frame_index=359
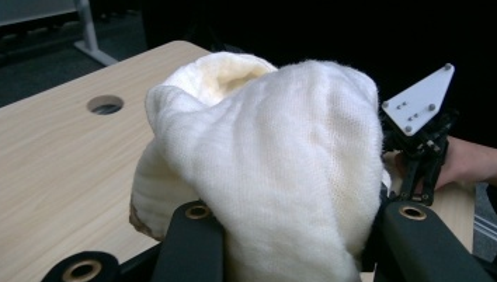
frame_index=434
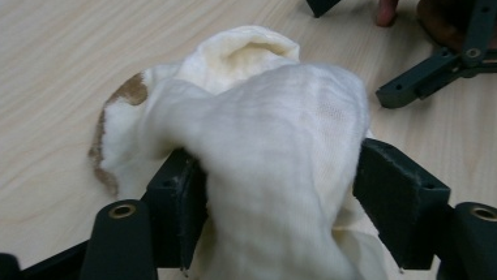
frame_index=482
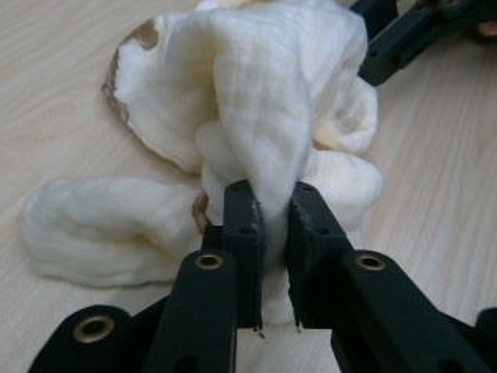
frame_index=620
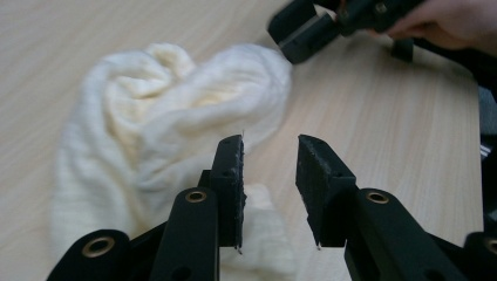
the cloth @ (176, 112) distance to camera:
145 mm
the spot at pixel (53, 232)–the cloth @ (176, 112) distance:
97 mm
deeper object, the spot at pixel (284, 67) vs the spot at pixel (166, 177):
the spot at pixel (284, 67)
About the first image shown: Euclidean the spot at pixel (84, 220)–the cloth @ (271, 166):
309 mm
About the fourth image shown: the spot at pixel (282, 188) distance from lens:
174 mm
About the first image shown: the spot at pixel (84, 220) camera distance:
317 mm
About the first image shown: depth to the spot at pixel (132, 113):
452 mm
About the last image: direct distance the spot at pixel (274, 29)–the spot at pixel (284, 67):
32 mm
